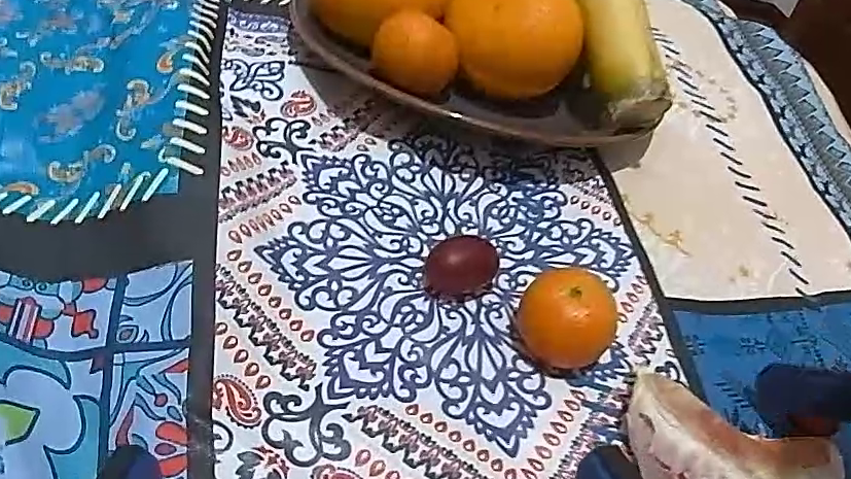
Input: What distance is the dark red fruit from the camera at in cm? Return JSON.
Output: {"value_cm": 21.2}
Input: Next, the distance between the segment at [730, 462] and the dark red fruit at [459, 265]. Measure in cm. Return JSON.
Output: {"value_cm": 11.1}
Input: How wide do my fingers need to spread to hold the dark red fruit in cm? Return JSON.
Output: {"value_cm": 2.7}
